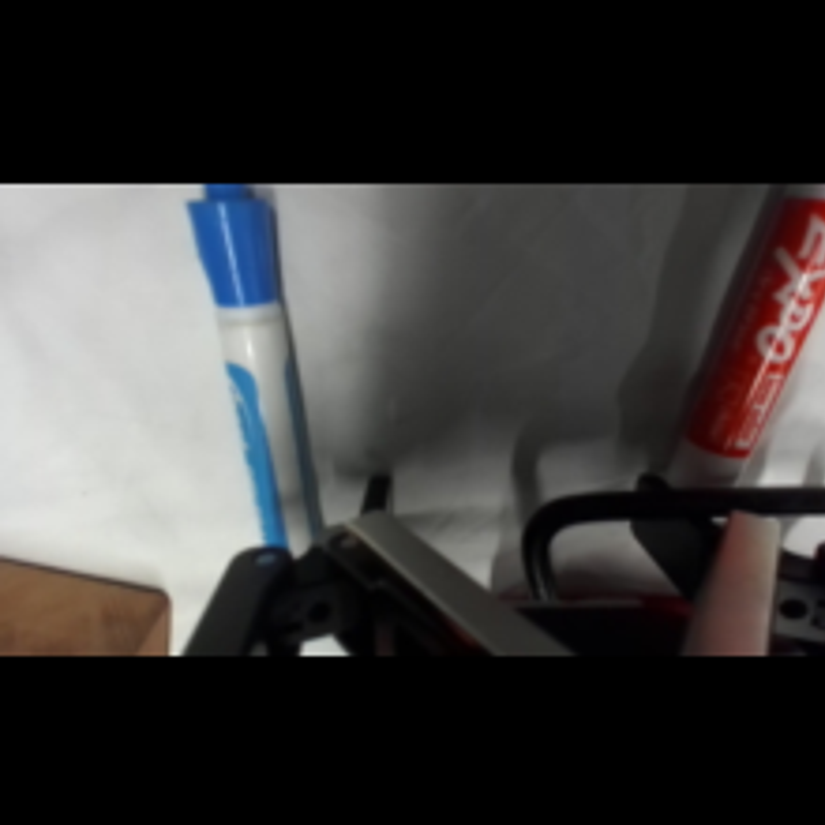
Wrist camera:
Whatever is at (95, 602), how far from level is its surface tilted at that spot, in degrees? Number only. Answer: 84
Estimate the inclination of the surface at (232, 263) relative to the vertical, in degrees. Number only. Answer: 82
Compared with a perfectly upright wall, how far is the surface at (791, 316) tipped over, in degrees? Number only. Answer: 84
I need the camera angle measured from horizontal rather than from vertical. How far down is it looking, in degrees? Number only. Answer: 66
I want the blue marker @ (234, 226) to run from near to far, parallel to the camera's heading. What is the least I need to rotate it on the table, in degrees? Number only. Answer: 6
